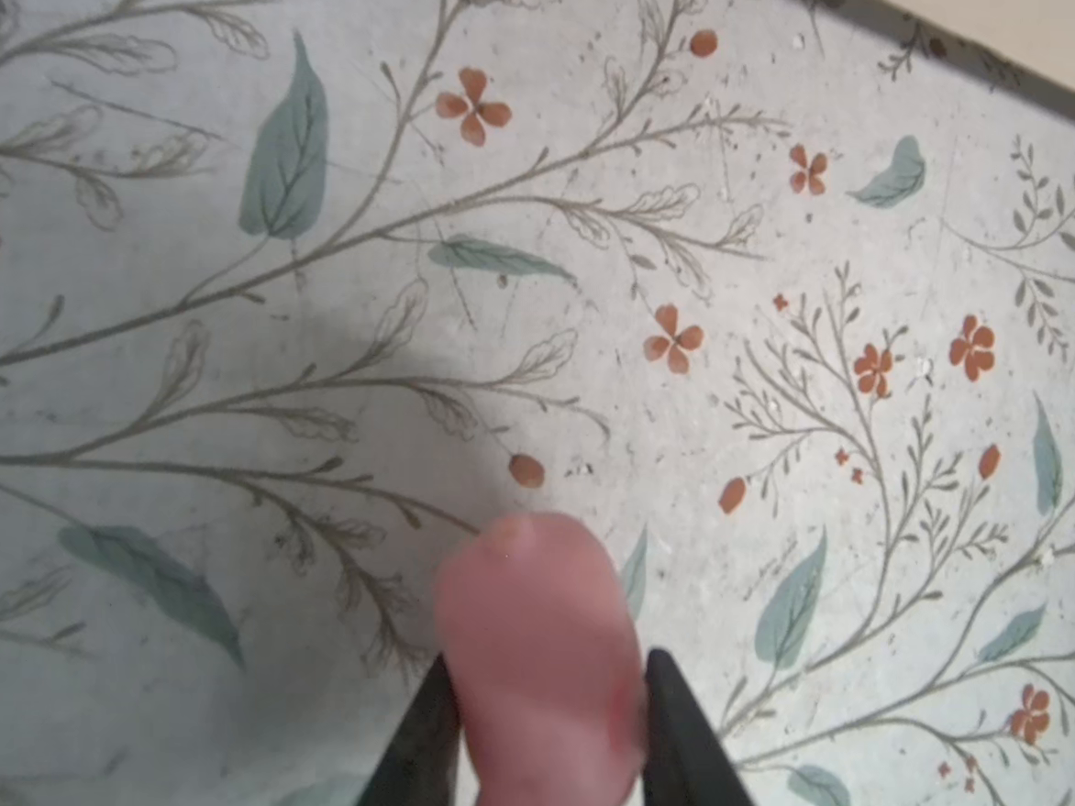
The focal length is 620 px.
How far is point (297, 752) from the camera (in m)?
0.11
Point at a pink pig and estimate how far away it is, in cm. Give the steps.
Pixel: (535, 625)
Opposite edges: (459, 707), (642, 678)
Apparent span = √((642 - 459)² + (707 - 678)²) = 185 px
Actual span ≈ 2.6 cm
Depth = focal length × actual span / apparent span = 620 × 2.6 / 185 = 8.7 cm
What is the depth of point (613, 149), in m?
0.13
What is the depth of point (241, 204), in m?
0.11
